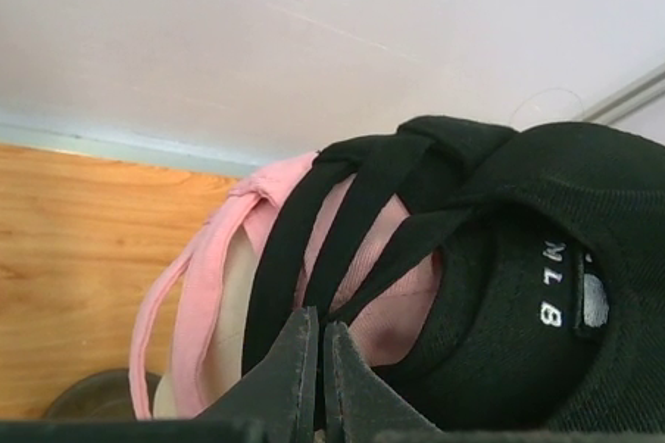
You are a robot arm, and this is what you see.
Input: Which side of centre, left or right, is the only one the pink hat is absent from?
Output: right
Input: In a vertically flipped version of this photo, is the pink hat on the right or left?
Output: left
